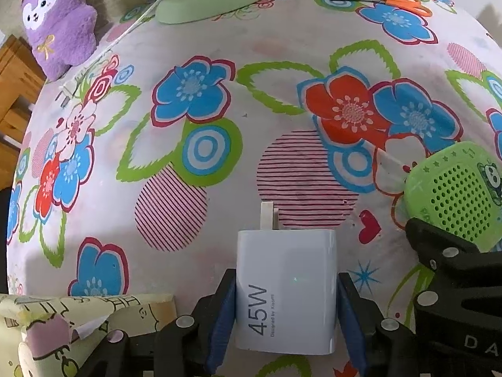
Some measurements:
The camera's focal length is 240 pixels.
### I'm about to grab the white charger at (286, 270). How wide is it?
[A] 1.2 inches [B] 1.7 inches [C] 0.6 inches [D] 0.8 inches
B

### How much distance separates the camera from the white charger at (286, 270)?
[A] 4.0 inches [B] 18.5 inches [C] 6.7 inches [D] 11.1 inches
A

